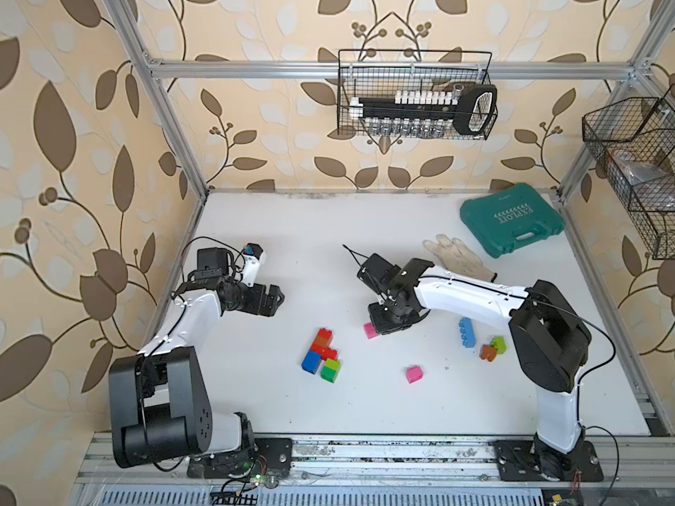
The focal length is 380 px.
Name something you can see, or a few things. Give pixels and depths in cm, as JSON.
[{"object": "dark blue lego brick", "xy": [311, 362], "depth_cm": 87.9}, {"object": "dark green lego brick", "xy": [328, 374], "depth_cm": 84.5}, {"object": "green plastic tool case", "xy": [503, 218], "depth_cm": 109.0}]
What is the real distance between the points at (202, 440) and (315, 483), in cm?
38.8
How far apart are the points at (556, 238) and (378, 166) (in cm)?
56.5
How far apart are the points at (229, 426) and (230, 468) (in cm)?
12.3
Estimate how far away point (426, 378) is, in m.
0.861
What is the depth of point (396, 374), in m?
0.859
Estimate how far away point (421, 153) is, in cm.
114.3
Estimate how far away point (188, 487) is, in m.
0.732
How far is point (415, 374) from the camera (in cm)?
84.7
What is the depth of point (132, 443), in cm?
42.7
